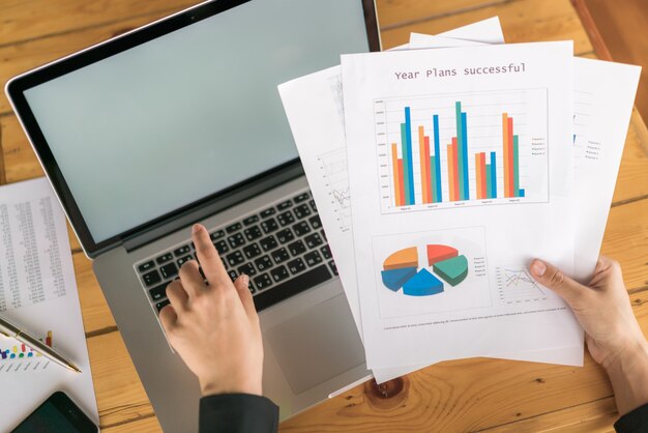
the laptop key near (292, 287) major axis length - 0.086 m.
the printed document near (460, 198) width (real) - 0.228 m.
